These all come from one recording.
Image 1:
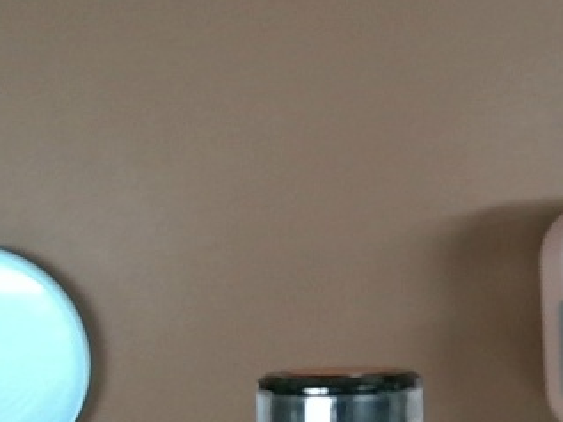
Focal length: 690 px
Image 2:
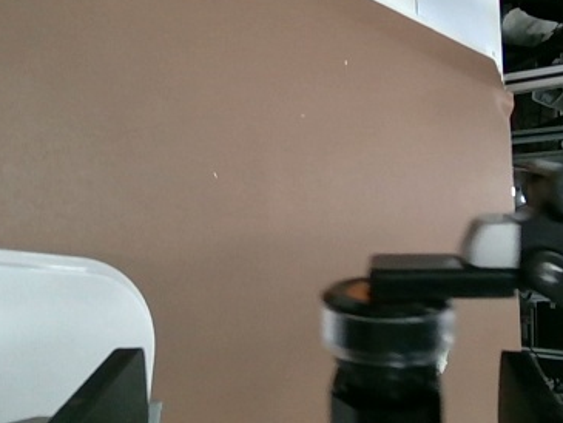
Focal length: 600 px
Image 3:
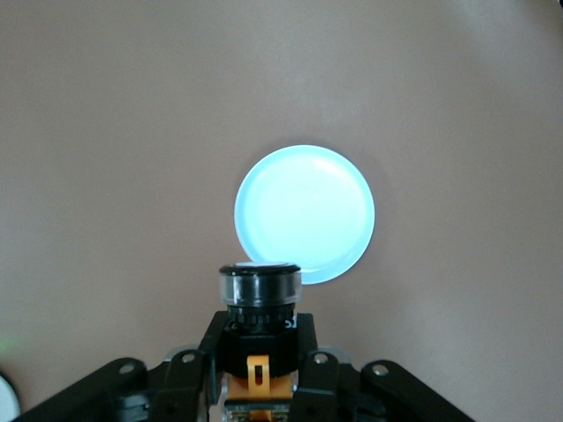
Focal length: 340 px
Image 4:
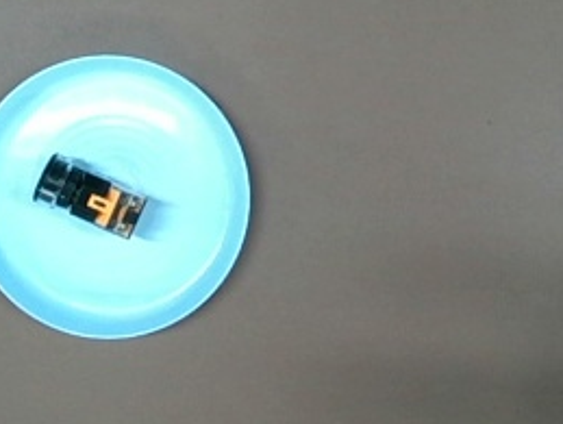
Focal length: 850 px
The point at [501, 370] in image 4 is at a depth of 0.58 m.
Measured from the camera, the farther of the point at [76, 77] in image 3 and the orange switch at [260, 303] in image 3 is the point at [76, 77] in image 3.
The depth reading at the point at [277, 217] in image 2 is 0.71 m.
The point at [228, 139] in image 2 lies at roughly 0.66 m from the camera.
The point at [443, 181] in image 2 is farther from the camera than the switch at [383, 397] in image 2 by 0.80 m.
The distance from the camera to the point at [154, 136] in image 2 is 0.59 m.
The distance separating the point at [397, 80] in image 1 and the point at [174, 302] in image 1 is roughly 0.25 m.
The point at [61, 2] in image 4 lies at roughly 0.56 m from the camera.
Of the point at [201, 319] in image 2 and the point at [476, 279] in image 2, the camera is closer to the point at [476, 279] in image 2.
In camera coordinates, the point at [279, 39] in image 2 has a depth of 0.72 m.
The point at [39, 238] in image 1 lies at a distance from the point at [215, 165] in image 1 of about 0.15 m.
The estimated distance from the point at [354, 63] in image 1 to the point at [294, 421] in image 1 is 0.47 m.
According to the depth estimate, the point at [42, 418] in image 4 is 0.58 m from the camera.
